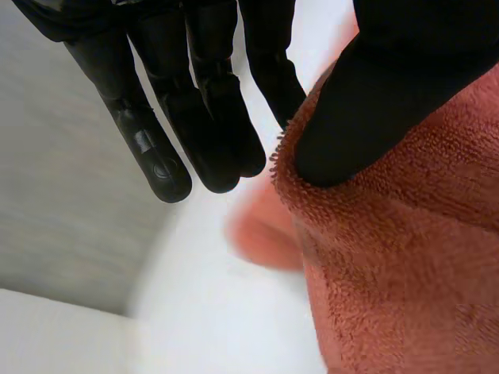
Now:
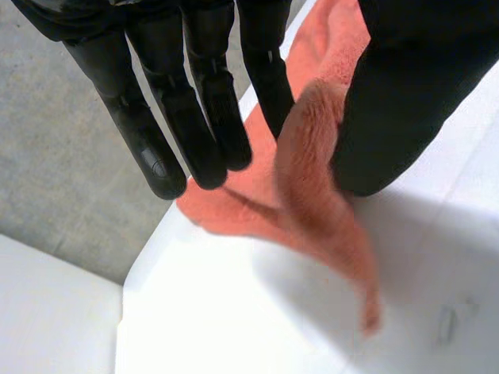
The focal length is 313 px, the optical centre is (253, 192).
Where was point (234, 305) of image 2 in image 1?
[253, 356]
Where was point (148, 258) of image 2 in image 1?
[151, 289]
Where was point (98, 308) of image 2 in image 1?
[108, 348]
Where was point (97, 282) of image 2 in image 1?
[101, 318]
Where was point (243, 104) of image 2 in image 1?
hidden
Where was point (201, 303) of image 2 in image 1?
[218, 350]
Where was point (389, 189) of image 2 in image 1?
hidden
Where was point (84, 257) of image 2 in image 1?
[84, 294]
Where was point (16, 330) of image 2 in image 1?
out of view
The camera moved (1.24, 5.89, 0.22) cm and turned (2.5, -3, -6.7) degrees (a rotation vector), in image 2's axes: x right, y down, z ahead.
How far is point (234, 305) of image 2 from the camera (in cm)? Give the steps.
In image 1: (253, 356)
Lens distortion: small
Corrected for the turn = (253, 356) rotated by (-2.5, 3, 6.7) degrees = (249, 374)
Parallax in y = 374 - 305 = 69 px
Pixels from centre = 374 - 192 = 182 px
Depth = (focal length · move down - pixels from centre · move ahead) / parallax = (313 · 5.89 - 182 · 0.22) / 69 = (1843.57 - 40.04) / 69 = 1803.53 / 69 = 26.1 cm
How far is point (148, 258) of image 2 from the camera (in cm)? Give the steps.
In image 1: (151, 289)
Lens distortion: small
Corrected for the turn = (151, 289) rotated by (-2.5, 3, 6.7) degrees = (156, 291)
Parallax in y = 291 - 258 = 33 px
Pixels from centre = 291 - 192 = 99 px
Depth = (focal length · move down - pixels from centre · move ahead) / parallax = (313 · 5.89 - 99 · 0.22) / 33 = (1843.57 - 21.78) / 33 = 1821.79 / 33 = 55.2 cm
